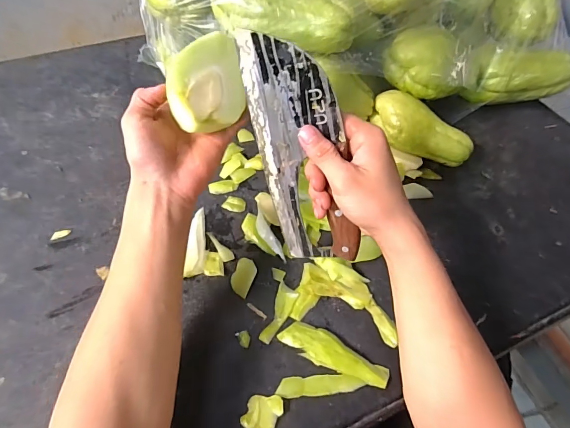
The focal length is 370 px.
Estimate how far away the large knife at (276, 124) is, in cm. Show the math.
Edge pixels: (262, 33), (311, 257)
Physical size parallel to the image plane ≈ 21.2 cm
Size in the image = √((311 - 262)² + (257 - 33)²) = 229 px
Depth = focal length × physical size / size in the image = 370 × 21.2 / 229 = 34.3 cm
